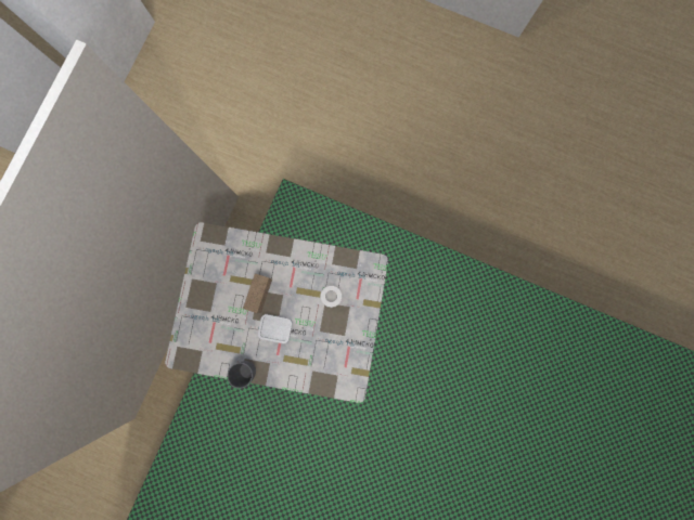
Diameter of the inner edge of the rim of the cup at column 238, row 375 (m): 0.06
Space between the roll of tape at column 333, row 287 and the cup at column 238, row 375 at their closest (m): 0.24
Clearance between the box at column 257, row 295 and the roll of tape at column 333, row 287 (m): 0.14
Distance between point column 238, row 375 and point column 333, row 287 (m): 0.33
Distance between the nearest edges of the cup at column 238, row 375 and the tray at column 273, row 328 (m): 0.06
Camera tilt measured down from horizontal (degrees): 84
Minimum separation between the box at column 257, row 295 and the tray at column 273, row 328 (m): 0.01
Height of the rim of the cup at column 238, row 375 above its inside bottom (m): 0.08
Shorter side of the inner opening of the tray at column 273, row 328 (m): 0.05
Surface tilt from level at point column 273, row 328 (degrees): 0
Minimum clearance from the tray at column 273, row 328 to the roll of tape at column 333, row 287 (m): 0.10
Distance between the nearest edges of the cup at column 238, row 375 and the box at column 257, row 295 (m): 0.12
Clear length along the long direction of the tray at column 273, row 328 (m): 0.07
